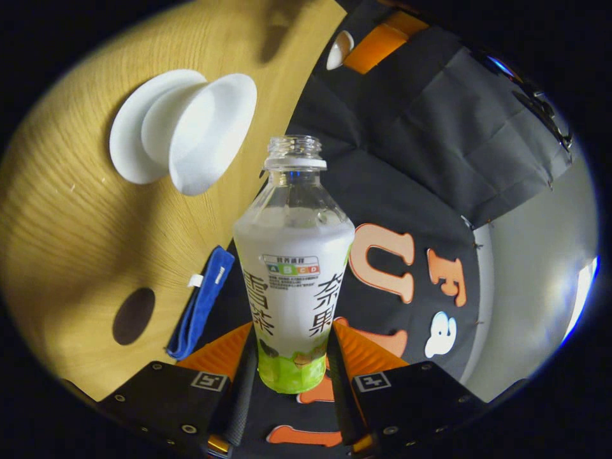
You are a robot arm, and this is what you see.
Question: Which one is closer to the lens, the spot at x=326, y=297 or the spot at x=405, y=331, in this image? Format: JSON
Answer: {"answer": "spot at x=326, y=297"}

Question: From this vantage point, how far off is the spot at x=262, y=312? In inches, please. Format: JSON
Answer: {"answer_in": 3.7}

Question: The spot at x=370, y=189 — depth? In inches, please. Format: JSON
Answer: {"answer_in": 30.3}

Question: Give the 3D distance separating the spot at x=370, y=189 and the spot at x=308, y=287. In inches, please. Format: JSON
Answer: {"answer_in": 30.0}

